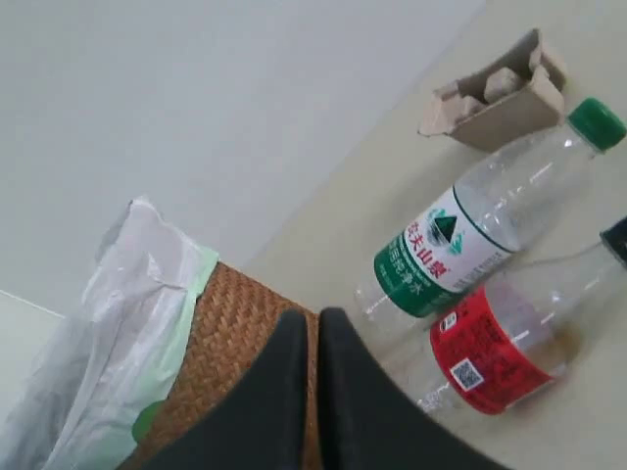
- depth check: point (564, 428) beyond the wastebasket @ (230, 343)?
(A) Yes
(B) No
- (B) No
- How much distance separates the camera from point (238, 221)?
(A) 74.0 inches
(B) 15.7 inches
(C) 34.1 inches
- (C) 34.1 inches
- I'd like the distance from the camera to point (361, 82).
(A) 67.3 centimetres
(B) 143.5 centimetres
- (A) 67.3 centimetres
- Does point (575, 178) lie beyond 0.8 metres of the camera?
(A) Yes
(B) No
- (B) No
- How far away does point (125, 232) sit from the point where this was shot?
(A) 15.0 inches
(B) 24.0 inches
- (A) 15.0 inches
